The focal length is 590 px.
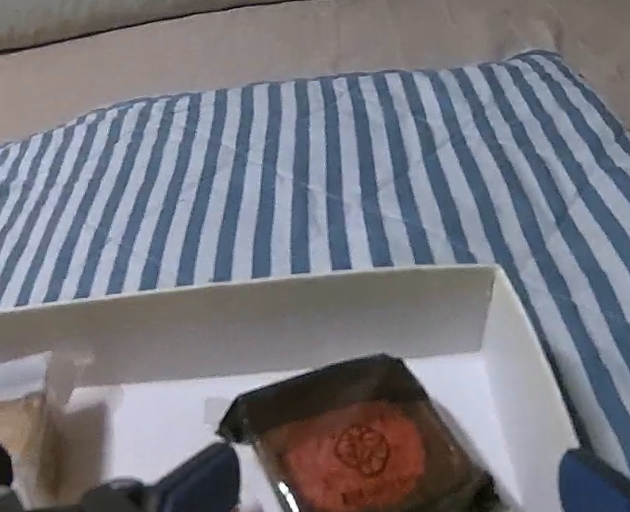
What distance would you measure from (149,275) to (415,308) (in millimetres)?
155

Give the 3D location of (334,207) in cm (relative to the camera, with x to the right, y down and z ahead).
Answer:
(1.1, -2.8, 34.1)

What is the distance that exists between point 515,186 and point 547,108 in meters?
0.097

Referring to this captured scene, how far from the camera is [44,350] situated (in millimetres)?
250

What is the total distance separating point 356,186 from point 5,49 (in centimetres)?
67.6

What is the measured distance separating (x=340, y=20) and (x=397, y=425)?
21.55 inches

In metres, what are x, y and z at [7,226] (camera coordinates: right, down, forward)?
(-0.220, -0.026, 0.379)

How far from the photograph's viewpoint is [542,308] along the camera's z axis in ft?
0.863

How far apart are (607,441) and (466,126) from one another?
0.798 feet

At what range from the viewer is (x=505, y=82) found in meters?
0.422

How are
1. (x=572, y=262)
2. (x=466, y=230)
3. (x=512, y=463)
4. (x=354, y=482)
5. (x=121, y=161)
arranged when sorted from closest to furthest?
(x=354, y=482) → (x=512, y=463) → (x=572, y=262) → (x=466, y=230) → (x=121, y=161)

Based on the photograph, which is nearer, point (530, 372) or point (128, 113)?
point (530, 372)

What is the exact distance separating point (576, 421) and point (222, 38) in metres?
0.563

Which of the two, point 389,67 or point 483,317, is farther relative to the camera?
point 389,67

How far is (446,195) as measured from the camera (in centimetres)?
33.2

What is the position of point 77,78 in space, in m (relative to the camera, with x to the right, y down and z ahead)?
(-0.270, -0.203, 0.605)

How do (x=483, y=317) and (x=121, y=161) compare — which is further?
(x=121, y=161)

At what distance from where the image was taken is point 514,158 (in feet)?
1.153

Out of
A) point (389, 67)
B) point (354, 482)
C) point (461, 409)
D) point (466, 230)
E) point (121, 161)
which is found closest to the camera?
point (354, 482)

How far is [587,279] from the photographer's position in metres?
0.268

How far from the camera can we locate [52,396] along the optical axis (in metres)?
0.230

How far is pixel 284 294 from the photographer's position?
0.238 m

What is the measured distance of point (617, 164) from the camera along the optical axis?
31.3 cm
